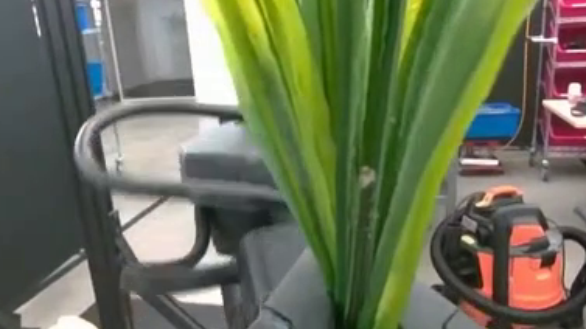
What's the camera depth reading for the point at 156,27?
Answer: around 4.80 m
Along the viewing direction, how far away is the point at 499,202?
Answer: around 2.07 m
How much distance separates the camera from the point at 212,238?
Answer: around 0.25 m
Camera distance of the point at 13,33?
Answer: around 2.71 m
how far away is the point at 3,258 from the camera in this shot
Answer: around 2.59 m
